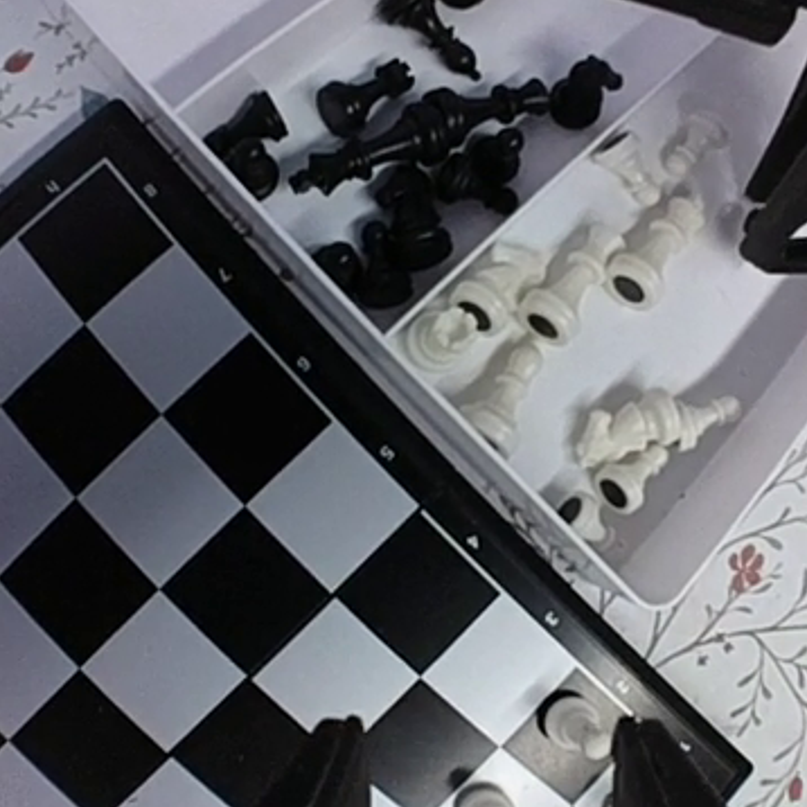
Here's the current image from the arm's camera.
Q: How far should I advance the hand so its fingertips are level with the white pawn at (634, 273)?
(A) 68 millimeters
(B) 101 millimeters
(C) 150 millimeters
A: C
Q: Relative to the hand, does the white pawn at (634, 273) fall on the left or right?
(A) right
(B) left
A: A
